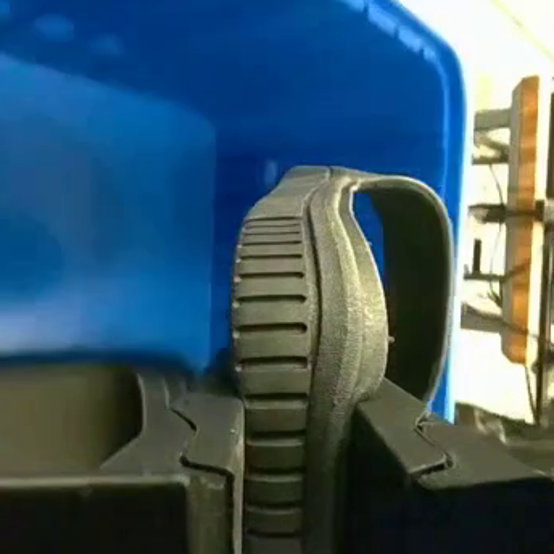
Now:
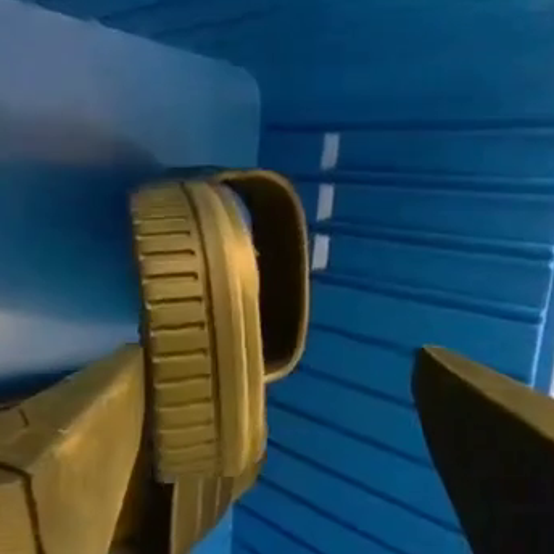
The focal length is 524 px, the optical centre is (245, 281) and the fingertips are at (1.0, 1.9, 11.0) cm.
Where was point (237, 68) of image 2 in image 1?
[190, 108]
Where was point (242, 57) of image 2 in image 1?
[190, 97]
